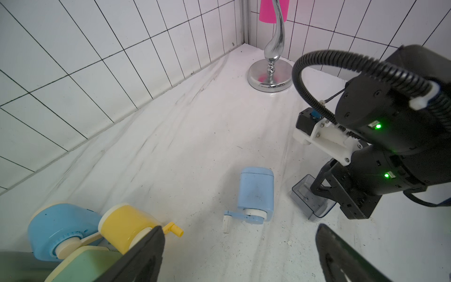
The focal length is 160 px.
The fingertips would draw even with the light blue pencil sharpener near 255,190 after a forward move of 0.111 meters.
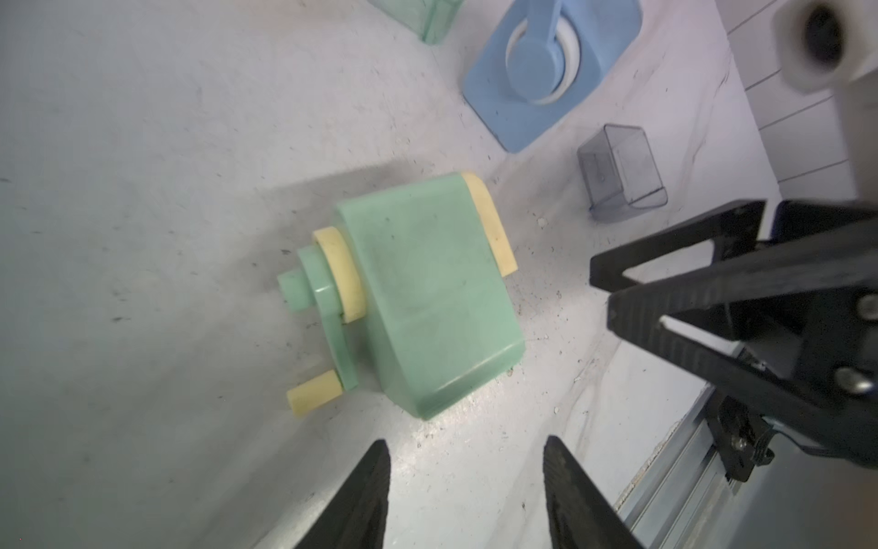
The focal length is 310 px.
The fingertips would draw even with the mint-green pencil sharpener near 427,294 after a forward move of 0.028 meters.
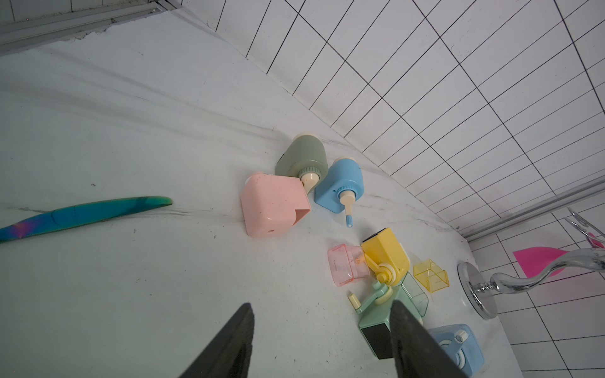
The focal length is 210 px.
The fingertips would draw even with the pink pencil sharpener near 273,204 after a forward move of 0.153 meters.
